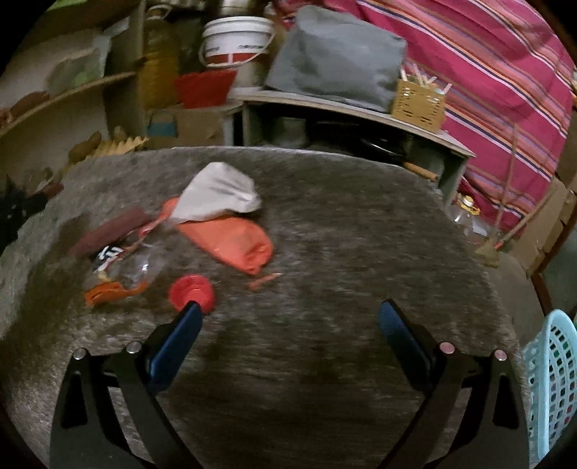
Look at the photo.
Question: Q: distance between the surface at <164, 332> and the surface at <264, 283>?
Answer: 92 millimeters

Question: Which is further off, the surface at <383, 108> or the surface at <464, 215>?
Answer: the surface at <464, 215>

Question: the depth at the surface at <314, 282>?
Answer: 166 millimeters

Question: Between the surface at <314, 282> and the surface at <464, 215>, what's the distance?
Answer: 1002 millimeters

